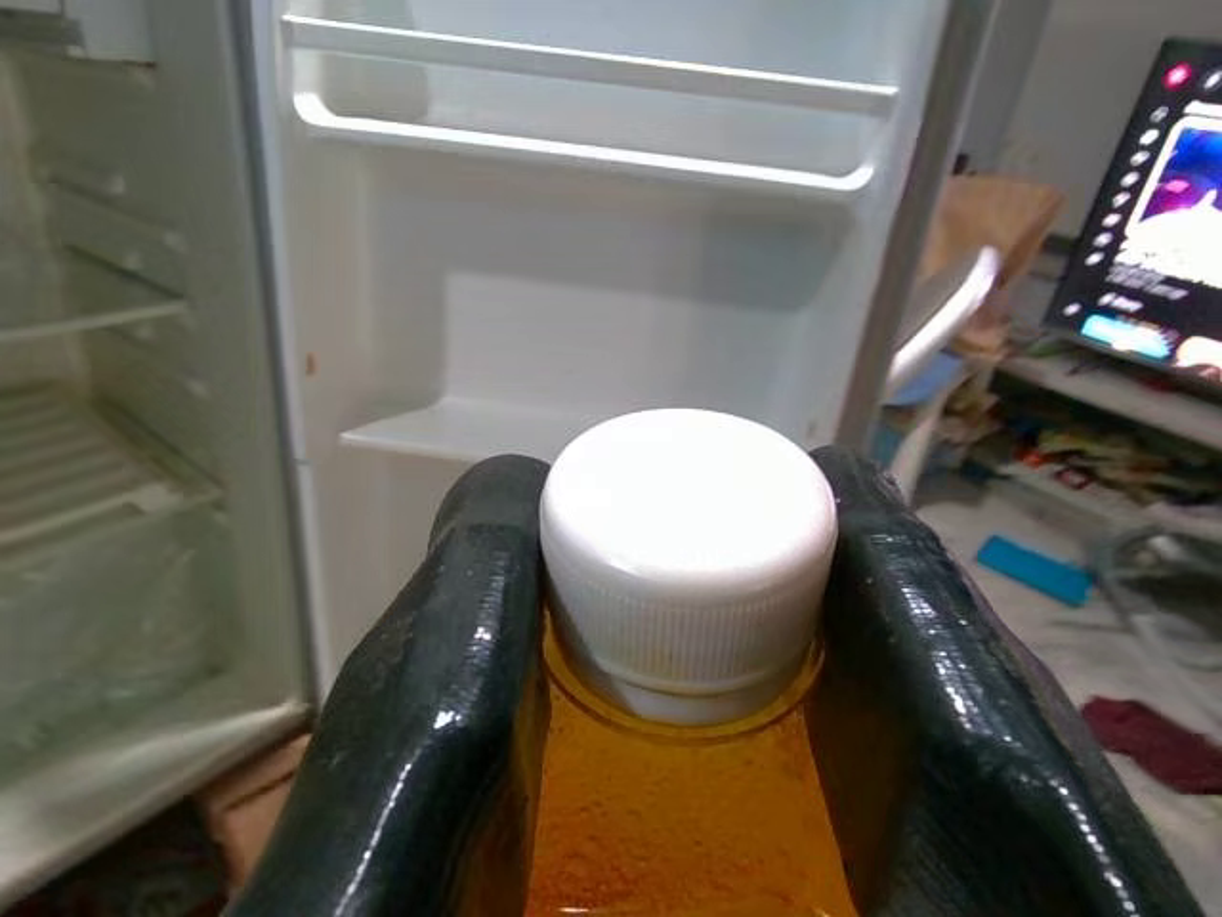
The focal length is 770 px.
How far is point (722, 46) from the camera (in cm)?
43.3
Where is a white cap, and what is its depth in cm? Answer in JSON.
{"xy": [690, 520], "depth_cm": 6.9}
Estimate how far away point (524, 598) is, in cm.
6.7
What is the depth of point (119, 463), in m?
0.684
